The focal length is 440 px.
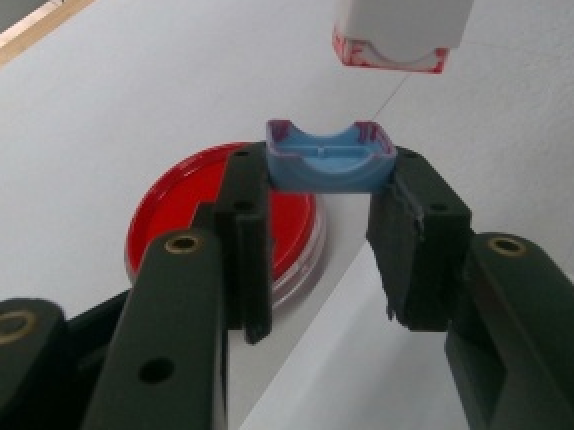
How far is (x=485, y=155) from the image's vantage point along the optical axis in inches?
6.70

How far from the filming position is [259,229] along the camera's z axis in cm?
8.1

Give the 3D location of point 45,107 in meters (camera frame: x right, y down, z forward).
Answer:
(-0.156, -0.070, 0.282)

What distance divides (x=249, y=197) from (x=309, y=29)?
0.663ft

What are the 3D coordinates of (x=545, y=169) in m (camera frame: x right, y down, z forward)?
(0.096, -0.017, 0.160)

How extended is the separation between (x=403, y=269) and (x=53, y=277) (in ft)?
0.530

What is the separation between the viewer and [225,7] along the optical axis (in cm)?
30.3

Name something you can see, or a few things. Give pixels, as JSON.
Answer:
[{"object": "small blue cap", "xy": [329, 159]}]

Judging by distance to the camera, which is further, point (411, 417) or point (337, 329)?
point (337, 329)

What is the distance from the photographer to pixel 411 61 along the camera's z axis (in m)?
0.090

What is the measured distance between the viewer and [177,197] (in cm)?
18.1

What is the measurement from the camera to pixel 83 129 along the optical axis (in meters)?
0.255

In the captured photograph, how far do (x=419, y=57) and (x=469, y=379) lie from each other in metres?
0.063

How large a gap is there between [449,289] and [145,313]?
56 millimetres

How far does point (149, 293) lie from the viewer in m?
0.065

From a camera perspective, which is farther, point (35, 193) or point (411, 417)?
point (35, 193)

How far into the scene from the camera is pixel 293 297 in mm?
154
